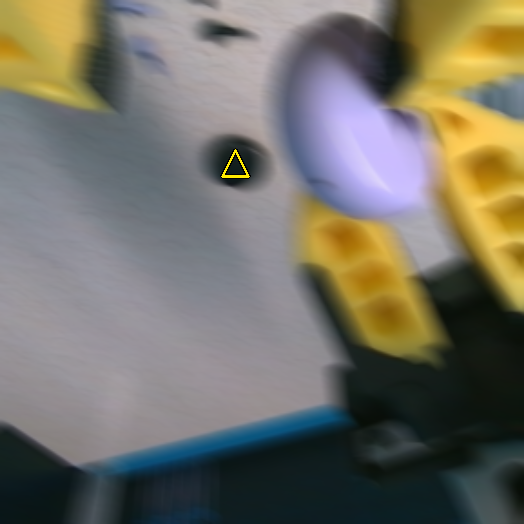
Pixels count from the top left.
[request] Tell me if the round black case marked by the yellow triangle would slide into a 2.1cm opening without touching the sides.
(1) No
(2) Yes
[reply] 1
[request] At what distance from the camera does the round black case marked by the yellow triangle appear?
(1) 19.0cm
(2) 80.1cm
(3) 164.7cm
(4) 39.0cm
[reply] 4
